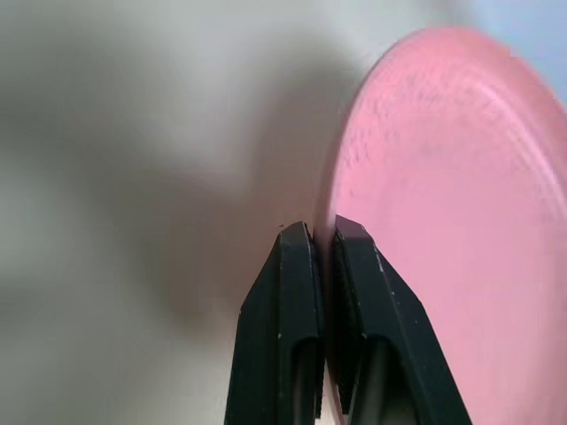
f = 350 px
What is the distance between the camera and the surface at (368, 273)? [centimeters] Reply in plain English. Measured from the camera, the surface at (368, 273) is 6.9 centimeters away.
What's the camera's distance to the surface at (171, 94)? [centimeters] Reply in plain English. The surface at (171, 94) appears at a camera distance of 13.9 centimeters.
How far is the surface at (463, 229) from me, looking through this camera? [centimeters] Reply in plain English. The surface at (463, 229) is at a depth of 15.6 centimeters.
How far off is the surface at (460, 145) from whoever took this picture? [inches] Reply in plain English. The depth of the surface at (460, 145) is 6.4 inches.
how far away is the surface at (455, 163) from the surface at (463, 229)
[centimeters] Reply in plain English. As the crow flies, the surface at (463, 229) to the surface at (455, 163) is 3.1 centimeters.
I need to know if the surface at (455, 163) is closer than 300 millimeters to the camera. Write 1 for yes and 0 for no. 1
